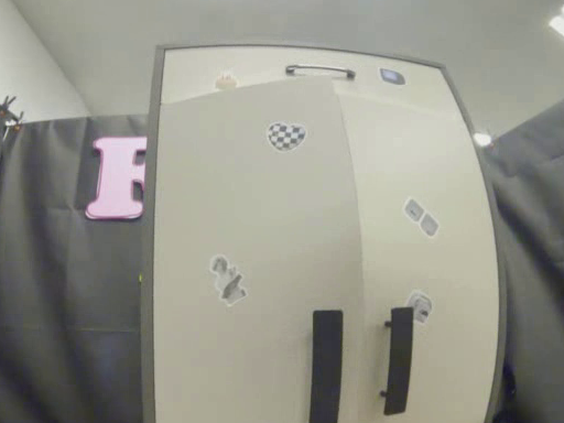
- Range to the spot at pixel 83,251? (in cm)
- 88.4 cm.
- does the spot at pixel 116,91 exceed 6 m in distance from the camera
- No.
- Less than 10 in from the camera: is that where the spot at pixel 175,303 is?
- No.
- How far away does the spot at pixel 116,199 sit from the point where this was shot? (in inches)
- 39.1 in.
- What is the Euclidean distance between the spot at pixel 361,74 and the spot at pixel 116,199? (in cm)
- 80.4 cm.
